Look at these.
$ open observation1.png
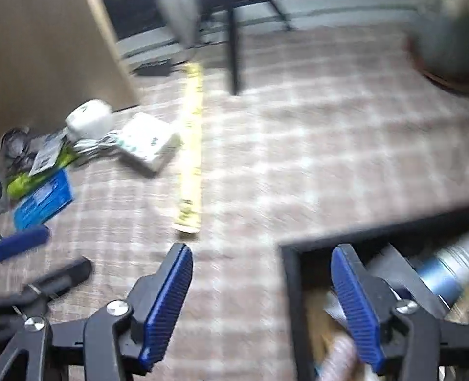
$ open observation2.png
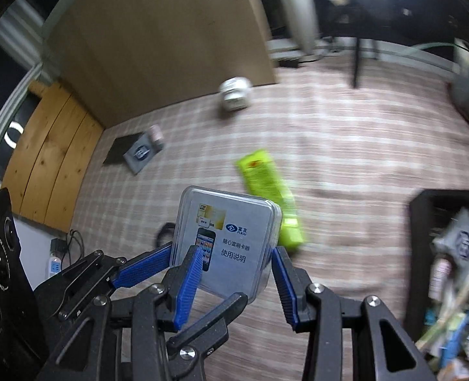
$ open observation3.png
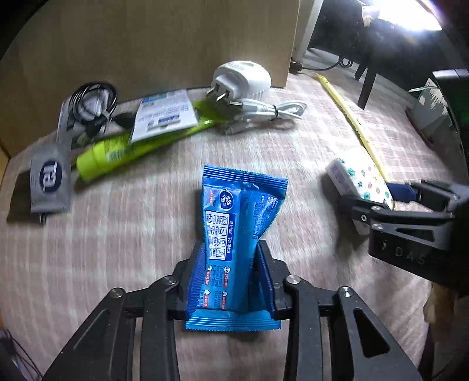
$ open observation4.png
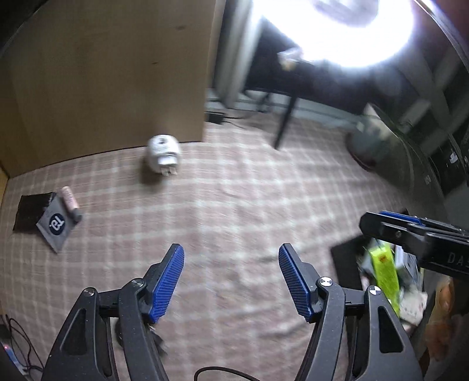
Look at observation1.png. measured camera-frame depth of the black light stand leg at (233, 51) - 337 mm
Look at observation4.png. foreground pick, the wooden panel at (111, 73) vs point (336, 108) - The wooden panel at (111, 73)
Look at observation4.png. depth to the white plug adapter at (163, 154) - 237 mm
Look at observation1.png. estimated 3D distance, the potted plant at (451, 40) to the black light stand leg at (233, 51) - 263 mm
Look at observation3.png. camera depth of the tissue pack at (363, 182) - 129 mm
